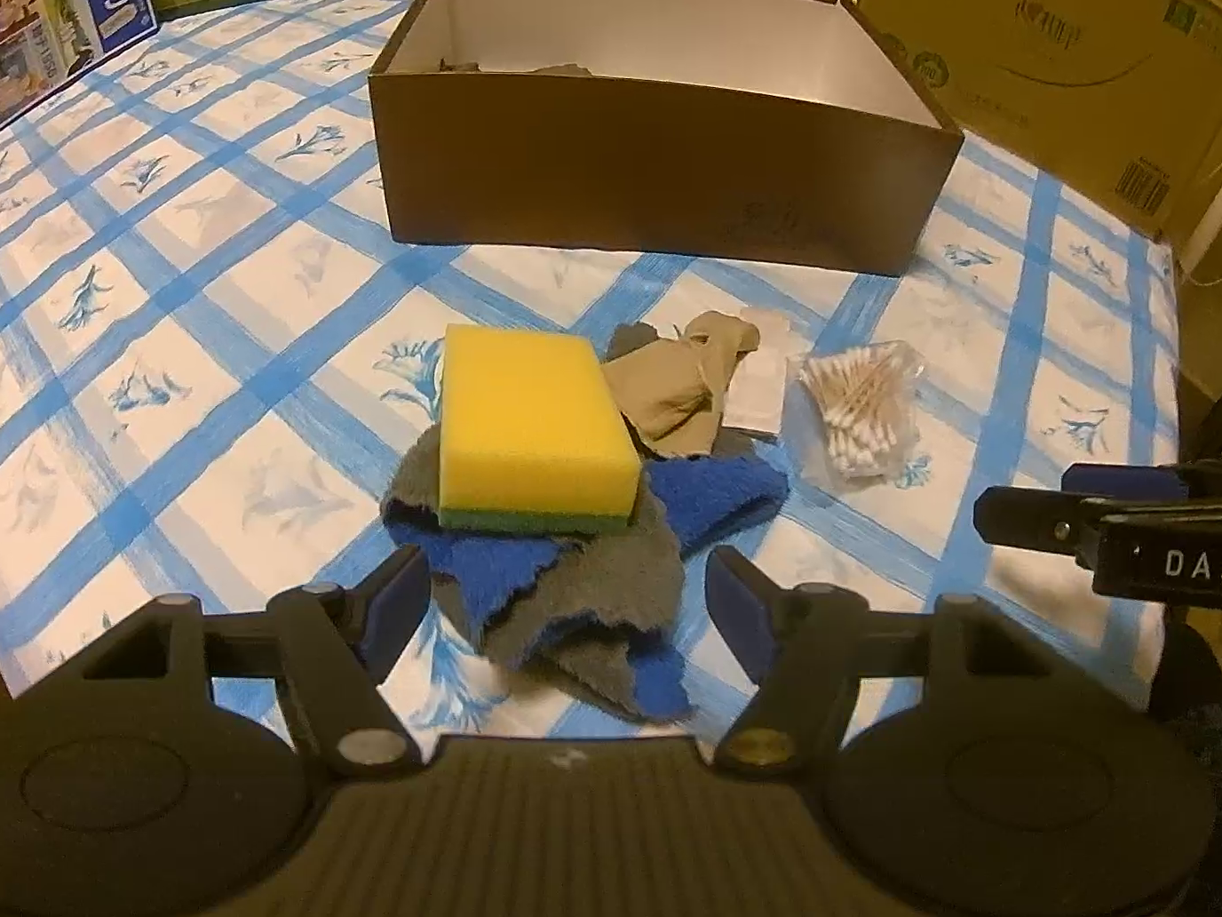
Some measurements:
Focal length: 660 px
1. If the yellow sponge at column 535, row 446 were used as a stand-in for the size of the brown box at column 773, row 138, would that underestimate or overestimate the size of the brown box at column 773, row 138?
Underestimate.
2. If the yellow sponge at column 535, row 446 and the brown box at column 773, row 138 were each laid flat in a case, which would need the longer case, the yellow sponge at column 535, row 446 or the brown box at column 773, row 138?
The brown box.
